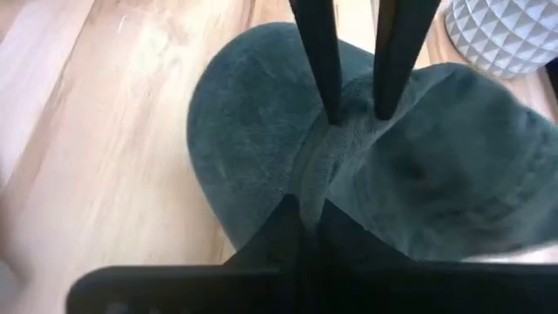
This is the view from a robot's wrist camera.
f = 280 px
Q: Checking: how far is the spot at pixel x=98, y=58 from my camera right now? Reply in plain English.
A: Seen from the camera, the spot at pixel x=98, y=58 lies at a depth of 23 centimetres.
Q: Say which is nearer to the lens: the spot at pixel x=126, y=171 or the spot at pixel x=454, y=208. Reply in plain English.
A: Measured from the camera, the closer of the spot at pixel x=126, y=171 and the spot at pixel x=454, y=208 is the spot at pixel x=454, y=208.
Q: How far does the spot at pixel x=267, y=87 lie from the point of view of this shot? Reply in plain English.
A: Looking through the camera, the spot at pixel x=267, y=87 is about 13 centimetres away.
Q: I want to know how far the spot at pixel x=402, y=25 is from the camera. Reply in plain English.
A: The range from the camera to the spot at pixel x=402, y=25 is 8 centimetres.
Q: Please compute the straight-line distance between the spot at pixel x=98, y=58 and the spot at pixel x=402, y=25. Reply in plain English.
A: The distance from the spot at pixel x=98, y=58 to the spot at pixel x=402, y=25 is 24 centimetres.
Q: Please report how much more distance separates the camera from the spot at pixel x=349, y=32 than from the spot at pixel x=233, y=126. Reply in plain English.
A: Relative to the spot at pixel x=233, y=126, the spot at pixel x=349, y=32 is further back by 17 centimetres.
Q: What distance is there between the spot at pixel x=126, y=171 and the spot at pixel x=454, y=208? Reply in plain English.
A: The direct distance between the spot at pixel x=126, y=171 and the spot at pixel x=454, y=208 works out to 21 centimetres.
